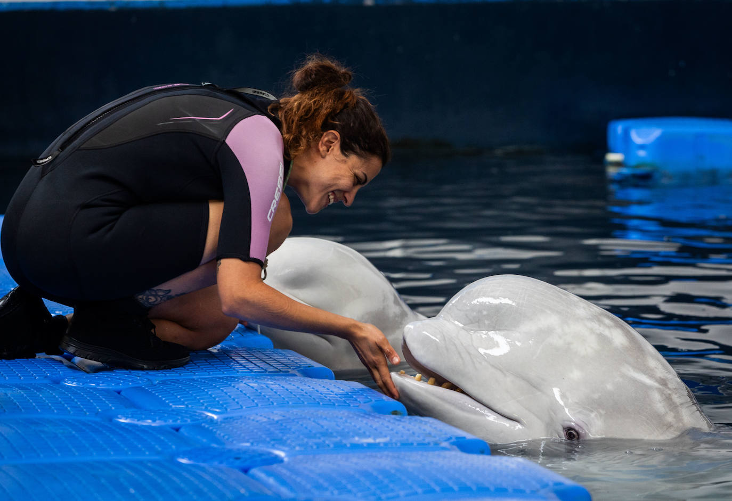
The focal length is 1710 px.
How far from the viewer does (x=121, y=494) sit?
3.04m

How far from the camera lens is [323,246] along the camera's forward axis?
272 inches

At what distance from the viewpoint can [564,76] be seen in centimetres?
2930

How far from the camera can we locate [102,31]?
28.1 meters

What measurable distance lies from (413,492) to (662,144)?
20.7 m

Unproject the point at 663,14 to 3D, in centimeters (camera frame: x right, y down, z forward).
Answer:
(506, -402, 2912)

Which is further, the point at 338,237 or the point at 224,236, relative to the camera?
the point at 338,237

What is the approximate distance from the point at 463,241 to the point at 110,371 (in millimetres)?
7746

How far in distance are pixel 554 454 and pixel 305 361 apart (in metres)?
1.05

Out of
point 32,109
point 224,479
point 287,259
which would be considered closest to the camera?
point 224,479

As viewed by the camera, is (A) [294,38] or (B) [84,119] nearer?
(B) [84,119]

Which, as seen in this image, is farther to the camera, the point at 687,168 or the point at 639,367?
the point at 687,168

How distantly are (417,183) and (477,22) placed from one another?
927 cm

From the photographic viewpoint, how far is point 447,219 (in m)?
14.8

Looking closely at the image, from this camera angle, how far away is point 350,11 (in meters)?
29.0

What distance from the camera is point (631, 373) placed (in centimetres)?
493

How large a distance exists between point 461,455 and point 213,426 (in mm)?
654

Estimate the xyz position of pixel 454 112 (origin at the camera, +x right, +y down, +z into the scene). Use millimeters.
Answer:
(1498, -2344, 29047)

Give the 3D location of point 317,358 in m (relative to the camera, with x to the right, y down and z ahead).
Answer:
(-0.19, 0.42, 6.62)

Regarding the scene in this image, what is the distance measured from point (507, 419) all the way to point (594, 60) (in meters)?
24.9

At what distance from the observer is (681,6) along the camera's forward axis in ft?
95.6

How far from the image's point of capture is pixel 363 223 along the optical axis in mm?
14492

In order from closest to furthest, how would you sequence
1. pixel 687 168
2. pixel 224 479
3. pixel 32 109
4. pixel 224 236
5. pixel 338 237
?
pixel 224 479 → pixel 224 236 → pixel 338 237 → pixel 687 168 → pixel 32 109
